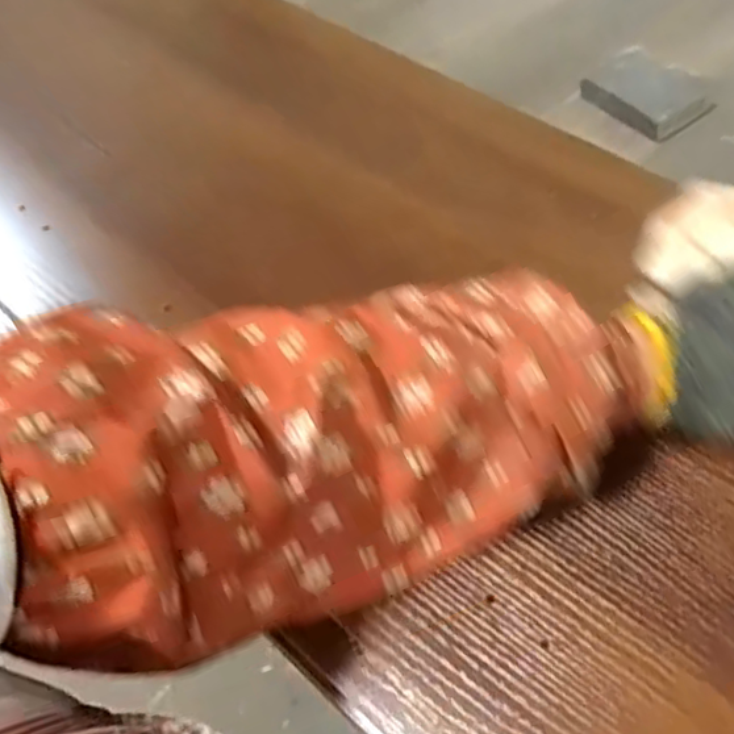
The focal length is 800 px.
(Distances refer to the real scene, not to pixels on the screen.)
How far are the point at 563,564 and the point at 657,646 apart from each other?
0.05m

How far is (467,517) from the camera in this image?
0.36 m

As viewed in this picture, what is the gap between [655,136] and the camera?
66.8 centimetres

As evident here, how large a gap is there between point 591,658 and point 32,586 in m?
0.21

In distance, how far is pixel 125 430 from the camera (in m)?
0.26

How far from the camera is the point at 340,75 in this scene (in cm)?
60.7

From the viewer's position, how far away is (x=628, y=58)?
715 mm

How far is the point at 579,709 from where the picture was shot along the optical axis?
1.009 ft

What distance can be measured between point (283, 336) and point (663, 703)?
8.31 inches

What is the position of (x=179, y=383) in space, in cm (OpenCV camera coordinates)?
(-6.0, 0.7, 28.3)

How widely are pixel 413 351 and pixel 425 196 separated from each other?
0.23 meters

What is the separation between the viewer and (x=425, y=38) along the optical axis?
2.810 feet

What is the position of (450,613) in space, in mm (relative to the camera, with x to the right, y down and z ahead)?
(38, 109, 345)

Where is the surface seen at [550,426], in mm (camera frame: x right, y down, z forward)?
(77, 25, 325)

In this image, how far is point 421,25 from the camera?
2.845 ft

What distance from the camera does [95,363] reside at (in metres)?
0.27
